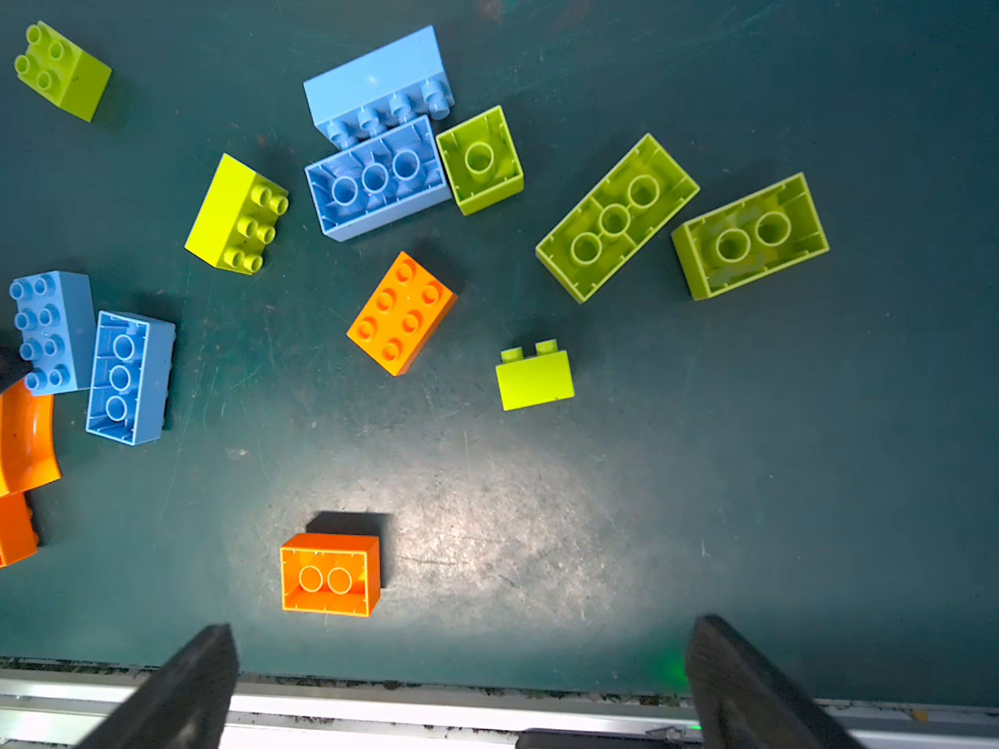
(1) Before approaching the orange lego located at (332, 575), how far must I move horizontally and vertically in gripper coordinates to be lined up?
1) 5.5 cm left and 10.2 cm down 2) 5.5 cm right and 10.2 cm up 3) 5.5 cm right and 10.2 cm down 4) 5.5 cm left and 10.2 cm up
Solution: 1
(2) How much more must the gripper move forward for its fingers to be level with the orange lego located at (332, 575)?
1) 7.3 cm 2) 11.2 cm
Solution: 2
